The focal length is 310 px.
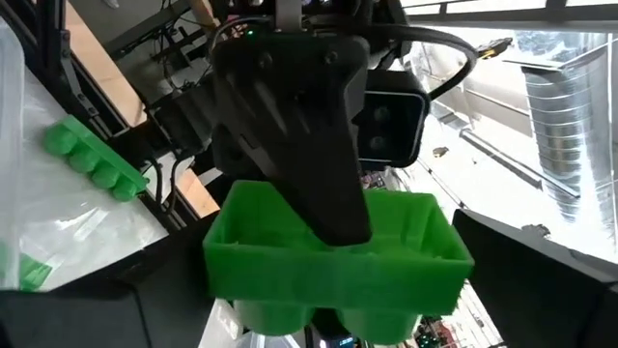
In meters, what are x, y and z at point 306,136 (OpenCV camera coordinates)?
(0.000, -0.011, 0.088)

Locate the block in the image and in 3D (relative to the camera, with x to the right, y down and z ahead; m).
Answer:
(338, 275), at (0.008, 0.025, 0.078)

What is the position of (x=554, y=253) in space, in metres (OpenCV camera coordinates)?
(0.057, 0.018, 0.070)

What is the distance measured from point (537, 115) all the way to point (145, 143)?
262.4cm

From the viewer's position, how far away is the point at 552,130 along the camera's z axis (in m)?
2.192

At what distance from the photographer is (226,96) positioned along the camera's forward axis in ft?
0.347

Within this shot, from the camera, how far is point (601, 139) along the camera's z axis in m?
2.044

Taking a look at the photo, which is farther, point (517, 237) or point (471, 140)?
point (471, 140)

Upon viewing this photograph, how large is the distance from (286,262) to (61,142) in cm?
39.8

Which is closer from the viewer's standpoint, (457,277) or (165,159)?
(457,277)

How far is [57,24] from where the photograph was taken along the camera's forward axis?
1.238ft

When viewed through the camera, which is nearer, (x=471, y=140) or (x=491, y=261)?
(x=491, y=261)

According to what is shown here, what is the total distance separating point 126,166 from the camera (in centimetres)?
41.7

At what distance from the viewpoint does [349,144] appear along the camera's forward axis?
85mm

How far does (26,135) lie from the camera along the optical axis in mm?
339

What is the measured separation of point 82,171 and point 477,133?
13.674ft

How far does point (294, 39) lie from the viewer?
0.105 m

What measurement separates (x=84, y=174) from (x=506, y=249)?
451 mm
